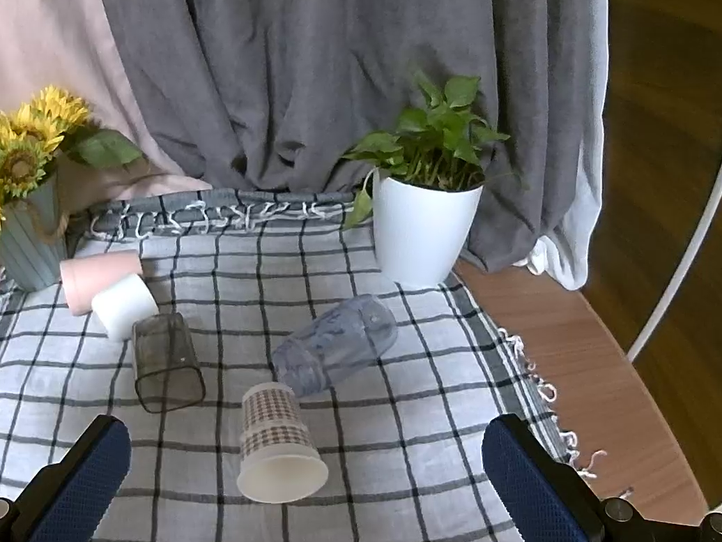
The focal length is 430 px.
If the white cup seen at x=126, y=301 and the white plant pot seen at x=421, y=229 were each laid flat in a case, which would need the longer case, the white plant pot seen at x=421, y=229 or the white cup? the white plant pot
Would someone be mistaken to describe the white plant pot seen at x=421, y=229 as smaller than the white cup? yes
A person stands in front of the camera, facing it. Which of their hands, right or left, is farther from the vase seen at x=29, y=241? left
